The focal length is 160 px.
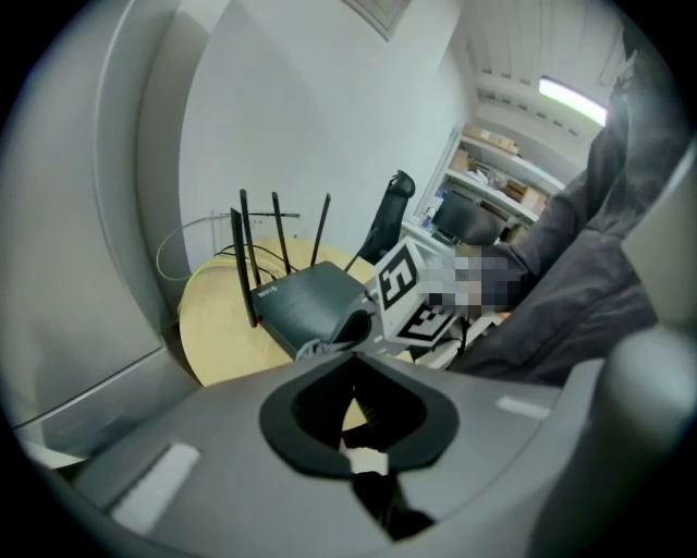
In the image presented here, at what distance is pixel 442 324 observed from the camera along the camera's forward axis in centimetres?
14.3

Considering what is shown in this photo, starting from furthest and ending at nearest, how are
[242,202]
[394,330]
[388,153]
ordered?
[388,153] > [242,202] > [394,330]

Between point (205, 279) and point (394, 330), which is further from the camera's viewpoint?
point (205, 279)

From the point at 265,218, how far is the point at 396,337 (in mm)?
550

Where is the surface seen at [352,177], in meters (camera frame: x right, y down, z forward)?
(0.003, -0.443, 0.653)

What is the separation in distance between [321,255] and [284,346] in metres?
0.368

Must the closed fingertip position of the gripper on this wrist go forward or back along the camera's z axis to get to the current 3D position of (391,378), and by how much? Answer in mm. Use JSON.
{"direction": "back", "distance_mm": 39}

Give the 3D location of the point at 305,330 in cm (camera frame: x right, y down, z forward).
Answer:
(-7.7, 8.8, 26.1)

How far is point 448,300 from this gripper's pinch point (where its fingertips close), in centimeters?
8.4

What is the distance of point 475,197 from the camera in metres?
1.618

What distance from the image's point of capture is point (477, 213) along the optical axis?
1218 mm

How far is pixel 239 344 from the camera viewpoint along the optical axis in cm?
23.5

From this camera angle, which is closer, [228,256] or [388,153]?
[228,256]

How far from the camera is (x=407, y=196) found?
43.67 inches

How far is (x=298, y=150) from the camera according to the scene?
44.2cm

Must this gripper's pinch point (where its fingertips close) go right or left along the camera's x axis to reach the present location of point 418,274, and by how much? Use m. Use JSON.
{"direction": "right", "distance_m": 0.046}

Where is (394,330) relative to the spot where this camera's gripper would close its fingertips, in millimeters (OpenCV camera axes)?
(29, -8, 25)

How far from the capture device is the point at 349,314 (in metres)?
0.240

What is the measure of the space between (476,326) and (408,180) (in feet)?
3.335

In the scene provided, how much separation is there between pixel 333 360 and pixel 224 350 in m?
0.240

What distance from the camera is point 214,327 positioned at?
0.236 m

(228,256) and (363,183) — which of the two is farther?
(363,183)

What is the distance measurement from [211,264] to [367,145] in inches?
29.00

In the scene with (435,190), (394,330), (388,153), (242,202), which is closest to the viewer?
(394,330)

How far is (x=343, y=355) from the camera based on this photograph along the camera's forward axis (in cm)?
10.0

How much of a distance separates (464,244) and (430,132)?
98.9 centimetres

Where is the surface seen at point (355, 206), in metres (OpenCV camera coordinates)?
(0.019, -0.352, 0.769)
